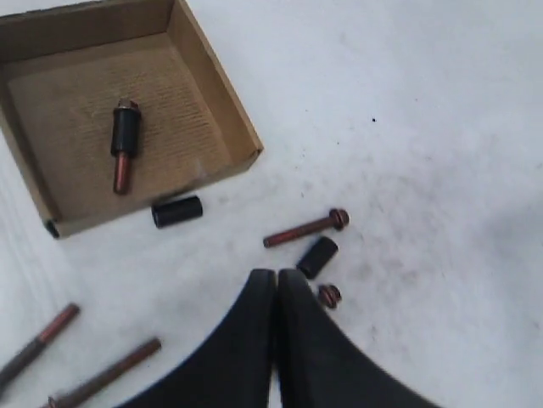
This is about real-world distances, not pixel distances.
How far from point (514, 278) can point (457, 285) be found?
64mm

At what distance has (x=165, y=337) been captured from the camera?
281 millimetres

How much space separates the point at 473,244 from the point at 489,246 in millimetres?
16

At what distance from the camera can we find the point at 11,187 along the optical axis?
11.34 inches

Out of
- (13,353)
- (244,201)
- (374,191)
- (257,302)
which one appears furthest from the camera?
(374,191)

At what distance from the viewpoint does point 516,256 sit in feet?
1.30

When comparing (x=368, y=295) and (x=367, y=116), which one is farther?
(x=367, y=116)

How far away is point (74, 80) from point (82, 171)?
7.7cm

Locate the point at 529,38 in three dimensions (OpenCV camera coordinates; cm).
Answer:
(32.4, -18.5, 53.2)

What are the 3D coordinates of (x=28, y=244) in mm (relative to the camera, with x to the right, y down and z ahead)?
(-160, 38, 278)

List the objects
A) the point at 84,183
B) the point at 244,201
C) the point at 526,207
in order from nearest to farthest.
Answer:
the point at 84,183 → the point at 244,201 → the point at 526,207

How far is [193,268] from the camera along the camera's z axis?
0.30 meters

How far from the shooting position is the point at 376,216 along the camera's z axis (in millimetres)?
367

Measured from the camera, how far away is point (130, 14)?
333mm

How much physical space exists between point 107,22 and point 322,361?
13.02 inches

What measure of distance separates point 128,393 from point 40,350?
0.06 metres

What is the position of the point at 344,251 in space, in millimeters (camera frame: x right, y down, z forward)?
(60, 54, 345)

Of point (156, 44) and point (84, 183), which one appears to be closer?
point (84, 183)

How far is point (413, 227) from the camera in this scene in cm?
37.4

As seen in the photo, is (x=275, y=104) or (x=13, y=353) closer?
(x=13, y=353)

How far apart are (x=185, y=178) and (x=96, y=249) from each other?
0.08 m

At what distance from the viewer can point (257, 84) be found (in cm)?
38.2

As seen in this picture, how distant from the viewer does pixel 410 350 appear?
1.081ft
